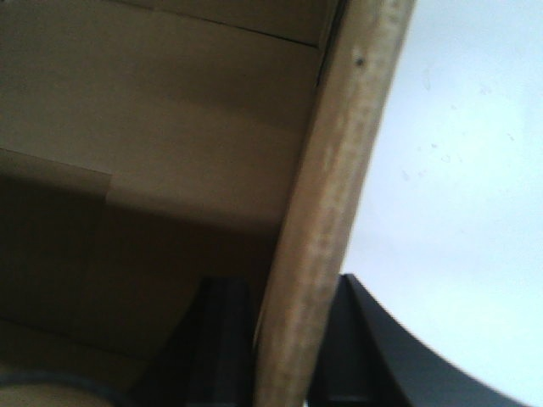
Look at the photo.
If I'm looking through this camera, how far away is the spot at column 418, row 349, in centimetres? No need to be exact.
Looks like 7 cm.
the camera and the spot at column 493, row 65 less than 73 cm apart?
Yep
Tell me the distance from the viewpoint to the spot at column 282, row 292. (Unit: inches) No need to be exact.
It's about 3 in away.
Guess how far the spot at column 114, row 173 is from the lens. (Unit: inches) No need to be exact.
It's 13 in away.
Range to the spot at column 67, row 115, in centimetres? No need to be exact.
It's roughly 33 cm from the lens.
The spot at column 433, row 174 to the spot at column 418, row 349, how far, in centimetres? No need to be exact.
approx 29 cm
